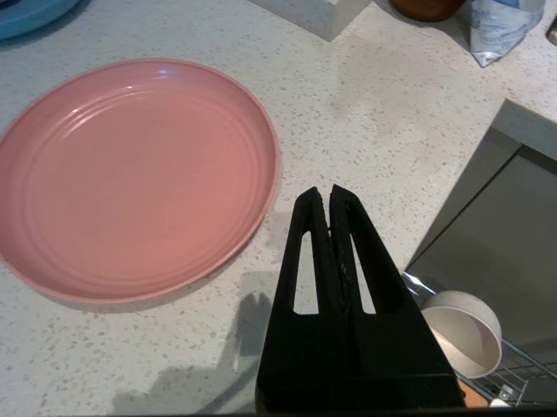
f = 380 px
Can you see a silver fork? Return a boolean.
False
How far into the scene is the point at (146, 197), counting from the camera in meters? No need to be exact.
0.29 meters.
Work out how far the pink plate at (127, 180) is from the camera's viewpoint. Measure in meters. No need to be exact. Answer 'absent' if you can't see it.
0.30 meters.
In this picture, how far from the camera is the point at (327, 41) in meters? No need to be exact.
0.37 meters.
